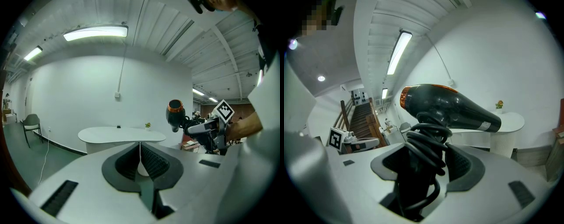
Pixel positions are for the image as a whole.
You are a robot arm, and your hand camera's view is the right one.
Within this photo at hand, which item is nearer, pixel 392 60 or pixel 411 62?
pixel 392 60

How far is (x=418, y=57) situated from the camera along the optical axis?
1.340 metres

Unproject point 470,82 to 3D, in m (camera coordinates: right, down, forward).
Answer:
(0.658, -0.414, 0.792)

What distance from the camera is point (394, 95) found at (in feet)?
11.194

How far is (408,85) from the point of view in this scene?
6.692 feet

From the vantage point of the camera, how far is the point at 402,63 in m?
1.725

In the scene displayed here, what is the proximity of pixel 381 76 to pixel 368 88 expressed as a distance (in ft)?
2.868

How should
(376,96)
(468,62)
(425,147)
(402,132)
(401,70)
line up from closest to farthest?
(425,147)
(468,62)
(401,70)
(402,132)
(376,96)

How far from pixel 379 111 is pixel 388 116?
83.8 cm

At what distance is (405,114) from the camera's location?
306.3 cm

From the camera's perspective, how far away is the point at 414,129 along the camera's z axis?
0.099 meters

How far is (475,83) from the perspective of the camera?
74.2 centimetres

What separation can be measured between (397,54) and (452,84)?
117.4 cm

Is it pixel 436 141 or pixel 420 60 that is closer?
pixel 436 141

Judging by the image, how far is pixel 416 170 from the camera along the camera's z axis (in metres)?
0.076

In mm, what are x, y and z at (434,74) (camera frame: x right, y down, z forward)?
(200, -729, 1205)

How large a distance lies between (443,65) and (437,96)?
122.6cm
